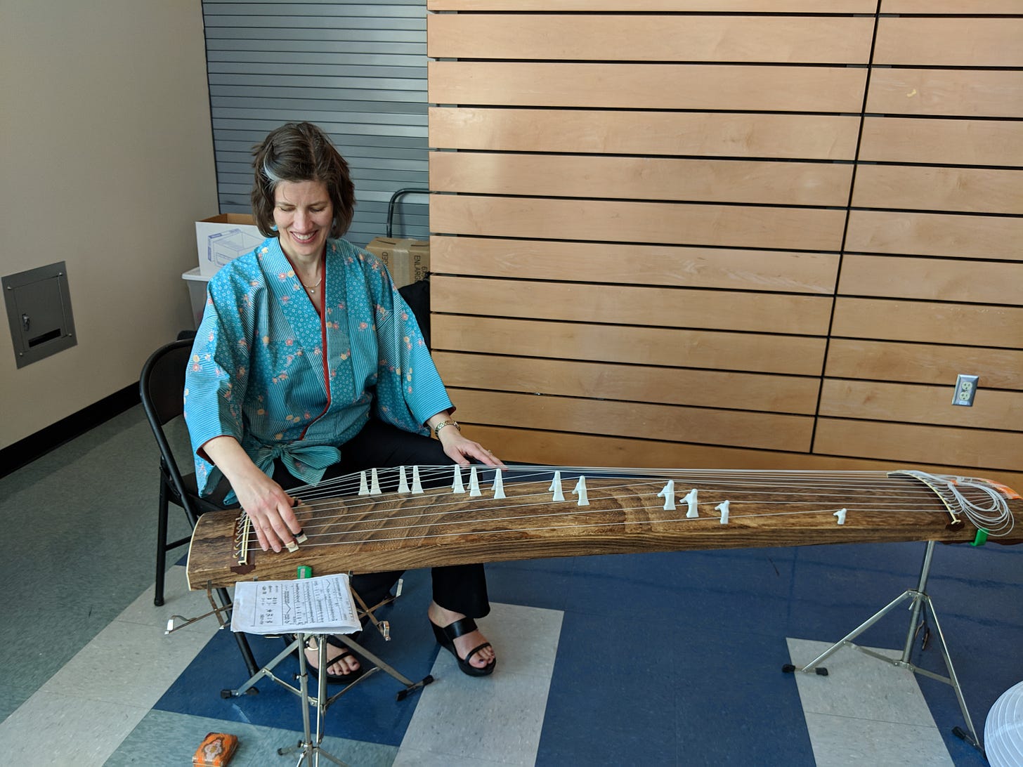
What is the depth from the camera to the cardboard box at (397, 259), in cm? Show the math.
Edge pixels: (365, 248), (429, 248)
Actual span parallel to the image plane ≈ 28.9 cm
Apparent span = 429 - 365 = 64 px
Focal length ≈ 790 px
Depth = focal length * actual span / apparent span = 790 * 28.9 / 64 = 356.7 cm
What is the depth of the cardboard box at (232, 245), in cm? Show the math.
Edge pixels: (196, 238), (264, 238)
Actual span parallel to the image plane ≈ 31.7 cm
Apparent span = 264 - 196 = 68 px
Depth = focal length * actual span / apparent span = 790 * 31.7 / 68 = 368.3 cm
